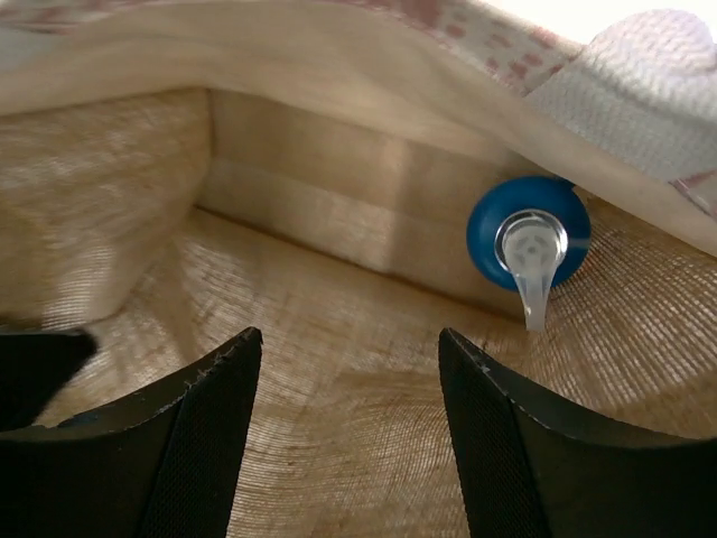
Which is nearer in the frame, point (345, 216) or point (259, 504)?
point (259, 504)

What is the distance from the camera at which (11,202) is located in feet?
0.60

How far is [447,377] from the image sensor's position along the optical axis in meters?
0.13

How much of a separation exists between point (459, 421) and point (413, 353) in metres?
0.21

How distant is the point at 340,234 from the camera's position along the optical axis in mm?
351

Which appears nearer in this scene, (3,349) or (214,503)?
(214,503)

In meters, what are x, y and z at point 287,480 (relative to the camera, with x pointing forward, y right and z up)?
(0.266, -0.043, -0.126)

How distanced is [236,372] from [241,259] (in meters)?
0.25

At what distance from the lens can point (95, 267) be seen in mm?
215

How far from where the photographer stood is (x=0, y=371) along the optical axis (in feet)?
0.55

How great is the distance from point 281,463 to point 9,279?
0.589 feet

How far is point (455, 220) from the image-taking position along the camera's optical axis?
13.04 inches

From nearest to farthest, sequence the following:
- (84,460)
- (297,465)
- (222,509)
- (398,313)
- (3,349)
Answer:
(84,460)
(222,509)
(3,349)
(297,465)
(398,313)

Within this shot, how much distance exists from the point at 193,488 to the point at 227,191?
30.3 cm

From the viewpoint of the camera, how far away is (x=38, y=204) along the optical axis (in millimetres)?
194

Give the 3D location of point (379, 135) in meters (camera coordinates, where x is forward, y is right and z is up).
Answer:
(0.333, 0.016, 0.104)

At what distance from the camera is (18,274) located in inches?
7.10
